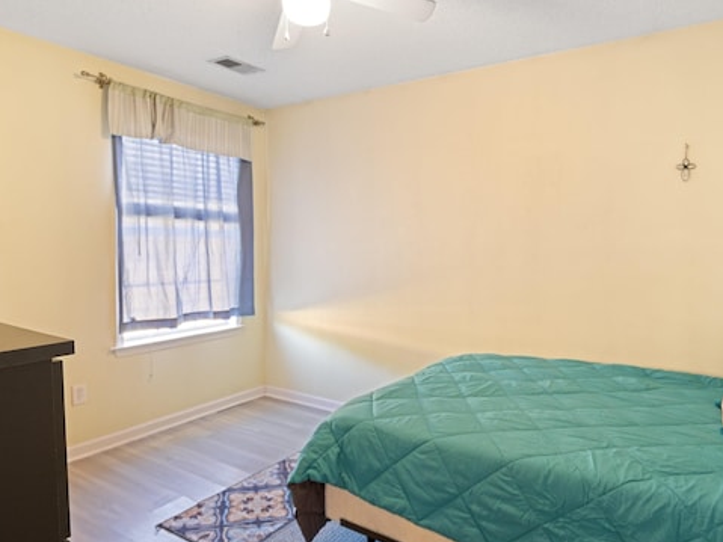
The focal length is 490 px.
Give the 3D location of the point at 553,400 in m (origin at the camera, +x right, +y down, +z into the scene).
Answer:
(0.84, 0.56, 2.09)

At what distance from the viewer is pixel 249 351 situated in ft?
13.7

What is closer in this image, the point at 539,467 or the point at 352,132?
the point at 539,467

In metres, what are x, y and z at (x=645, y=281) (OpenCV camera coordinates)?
(1.55, 0.06, 2.57)

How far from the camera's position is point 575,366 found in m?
2.60

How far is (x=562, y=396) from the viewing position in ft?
7.03

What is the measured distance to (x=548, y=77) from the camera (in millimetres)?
2809

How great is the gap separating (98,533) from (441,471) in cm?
165

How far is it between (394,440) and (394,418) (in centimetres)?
12

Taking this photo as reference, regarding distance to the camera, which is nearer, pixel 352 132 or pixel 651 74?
pixel 651 74

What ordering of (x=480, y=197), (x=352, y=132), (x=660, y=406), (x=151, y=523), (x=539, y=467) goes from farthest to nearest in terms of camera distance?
(x=352, y=132) > (x=480, y=197) > (x=151, y=523) > (x=660, y=406) > (x=539, y=467)

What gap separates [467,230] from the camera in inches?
124

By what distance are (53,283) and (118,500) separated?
1291 millimetres

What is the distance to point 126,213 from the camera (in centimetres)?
328

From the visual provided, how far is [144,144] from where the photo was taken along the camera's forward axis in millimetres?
3364

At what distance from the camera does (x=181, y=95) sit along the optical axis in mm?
3562

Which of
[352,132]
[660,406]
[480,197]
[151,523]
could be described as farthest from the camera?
[352,132]

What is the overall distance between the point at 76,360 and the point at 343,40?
2.46 metres

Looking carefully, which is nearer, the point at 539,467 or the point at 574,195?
the point at 539,467

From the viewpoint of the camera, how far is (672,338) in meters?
2.51

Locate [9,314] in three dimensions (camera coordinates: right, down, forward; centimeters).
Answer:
(-190, 23, 282)

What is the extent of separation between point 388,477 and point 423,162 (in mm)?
2149

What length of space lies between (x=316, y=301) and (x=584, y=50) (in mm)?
2542
